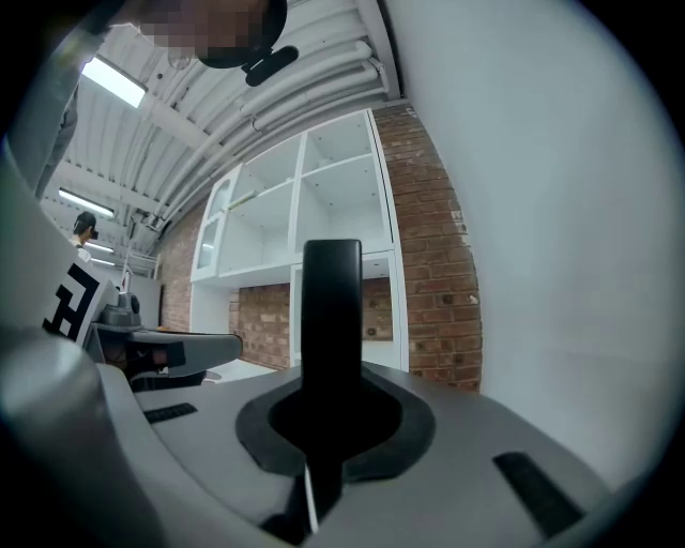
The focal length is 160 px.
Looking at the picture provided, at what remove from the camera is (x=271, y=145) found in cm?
109.5

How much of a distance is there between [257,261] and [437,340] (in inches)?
34.19

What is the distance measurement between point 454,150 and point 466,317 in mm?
654

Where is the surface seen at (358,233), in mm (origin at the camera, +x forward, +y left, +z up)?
(627, -55, 162)

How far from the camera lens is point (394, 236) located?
0.35 meters

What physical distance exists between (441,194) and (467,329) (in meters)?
0.57

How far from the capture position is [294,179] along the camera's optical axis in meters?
0.50

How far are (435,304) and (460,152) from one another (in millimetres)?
584

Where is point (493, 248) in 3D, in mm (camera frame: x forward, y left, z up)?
(385, -455, 79)

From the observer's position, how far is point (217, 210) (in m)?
0.67

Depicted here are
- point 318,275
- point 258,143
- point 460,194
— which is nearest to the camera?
point 318,275

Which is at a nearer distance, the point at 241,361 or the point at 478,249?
the point at 478,249

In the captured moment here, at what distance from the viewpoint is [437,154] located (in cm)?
64.8

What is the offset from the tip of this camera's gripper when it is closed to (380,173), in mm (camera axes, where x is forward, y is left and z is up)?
(280, -105, 323)

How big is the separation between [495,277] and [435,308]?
233mm

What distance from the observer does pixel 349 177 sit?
0.50 m

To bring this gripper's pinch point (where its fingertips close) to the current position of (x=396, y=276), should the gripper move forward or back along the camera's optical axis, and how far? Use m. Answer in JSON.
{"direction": "forward", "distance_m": 0.226}

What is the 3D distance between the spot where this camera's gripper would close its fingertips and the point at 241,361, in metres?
0.94

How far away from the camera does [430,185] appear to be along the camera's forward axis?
637mm

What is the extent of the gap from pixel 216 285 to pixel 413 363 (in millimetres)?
991

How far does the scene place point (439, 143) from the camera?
58.8cm

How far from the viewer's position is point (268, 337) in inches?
30.66

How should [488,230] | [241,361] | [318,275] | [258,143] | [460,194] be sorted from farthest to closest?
[258,143]
[241,361]
[460,194]
[488,230]
[318,275]

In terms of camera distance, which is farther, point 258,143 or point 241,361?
point 258,143

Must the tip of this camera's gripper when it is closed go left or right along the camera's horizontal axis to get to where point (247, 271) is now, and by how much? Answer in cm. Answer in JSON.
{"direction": "left", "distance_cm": 32.0}

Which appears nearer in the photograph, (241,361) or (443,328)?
(443,328)

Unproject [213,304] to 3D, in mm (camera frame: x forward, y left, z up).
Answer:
(739, 713, -162)
